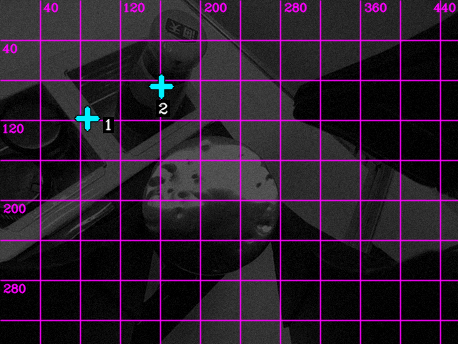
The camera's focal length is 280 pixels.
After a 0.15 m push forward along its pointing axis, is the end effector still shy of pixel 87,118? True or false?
False.
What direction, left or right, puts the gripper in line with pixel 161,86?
Left.
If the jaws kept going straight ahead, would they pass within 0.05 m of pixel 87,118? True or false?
False.
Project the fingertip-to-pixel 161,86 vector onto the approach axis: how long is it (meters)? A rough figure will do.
0.08 m.
